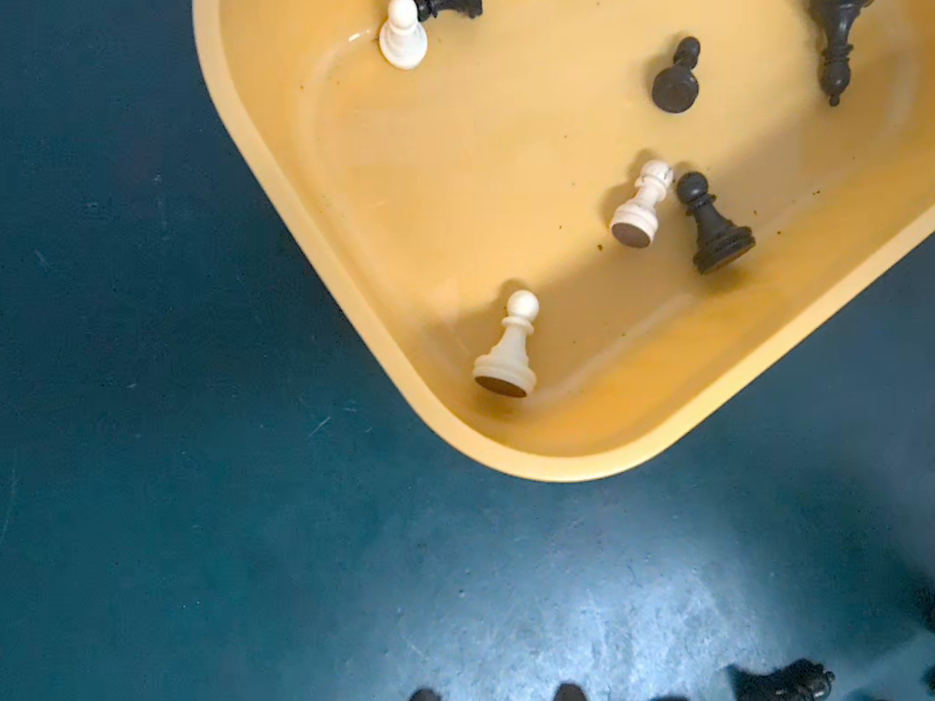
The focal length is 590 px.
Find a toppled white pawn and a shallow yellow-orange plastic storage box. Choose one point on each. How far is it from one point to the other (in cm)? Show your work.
Toppled white pawn: at (505, 373), depth ≈ 19.2 cm
Shallow yellow-orange plastic storage box: at (445, 181), depth ≈ 20.2 cm
Gap across the image ≈ 6.5 cm
Depth gap = 20.2 - 19.2 = 1.0 cm
Straight-line distance = √(gap across the image² + depth gap²) = √(6.5² + 1.0²) = 6.6 cm
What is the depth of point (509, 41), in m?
0.205
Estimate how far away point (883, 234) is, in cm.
16.3
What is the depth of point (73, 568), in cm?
19.0
